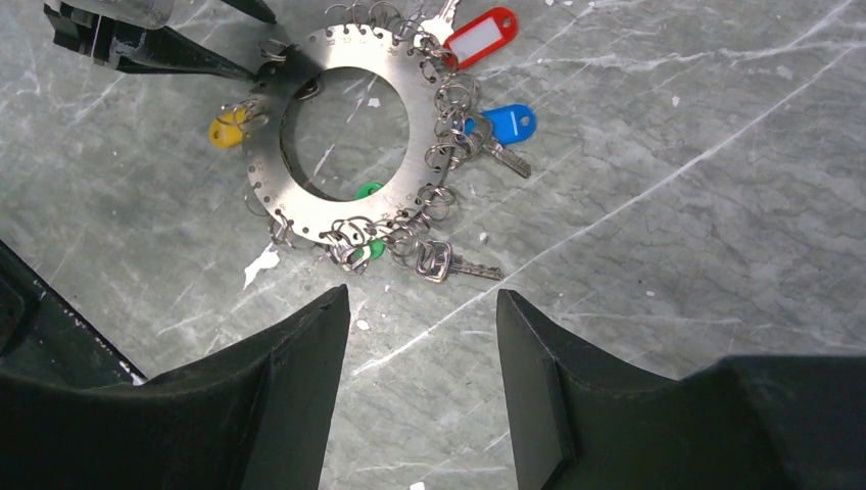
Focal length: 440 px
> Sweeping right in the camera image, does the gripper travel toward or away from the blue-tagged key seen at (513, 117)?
toward
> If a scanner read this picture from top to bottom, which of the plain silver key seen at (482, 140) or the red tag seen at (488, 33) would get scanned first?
the red tag
